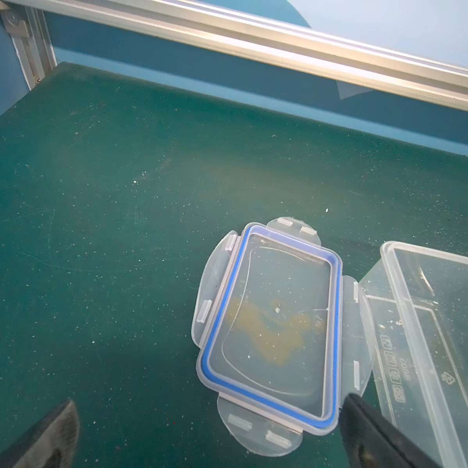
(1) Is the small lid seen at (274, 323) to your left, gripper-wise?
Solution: No.
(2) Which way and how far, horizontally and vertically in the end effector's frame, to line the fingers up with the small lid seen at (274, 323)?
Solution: 4.6 cm right, 3.8 cm down.
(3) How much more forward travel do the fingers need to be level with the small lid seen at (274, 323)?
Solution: About 7.9 cm.
